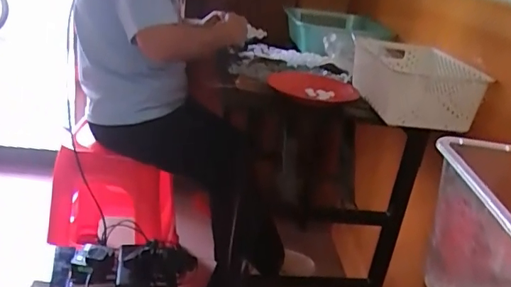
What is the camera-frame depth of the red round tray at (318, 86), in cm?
120.9
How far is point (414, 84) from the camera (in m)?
1.085
